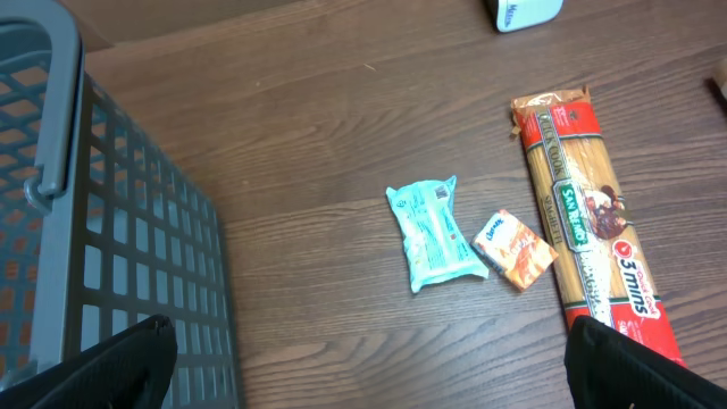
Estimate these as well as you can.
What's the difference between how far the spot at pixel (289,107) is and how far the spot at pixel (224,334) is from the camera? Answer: It's 6.4 inches farther away.
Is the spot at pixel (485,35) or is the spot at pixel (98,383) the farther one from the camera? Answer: That would be the spot at pixel (485,35).
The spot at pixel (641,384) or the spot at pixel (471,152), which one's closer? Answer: The spot at pixel (641,384) is closer.
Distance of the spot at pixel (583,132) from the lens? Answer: Roughly 16.3 inches from the viewpoint.
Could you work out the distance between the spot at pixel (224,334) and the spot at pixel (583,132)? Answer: Approximately 17.5 inches.
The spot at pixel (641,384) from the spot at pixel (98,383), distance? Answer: Just about 3.6 inches.
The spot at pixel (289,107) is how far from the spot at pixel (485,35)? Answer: Straight line: 11.9 inches.
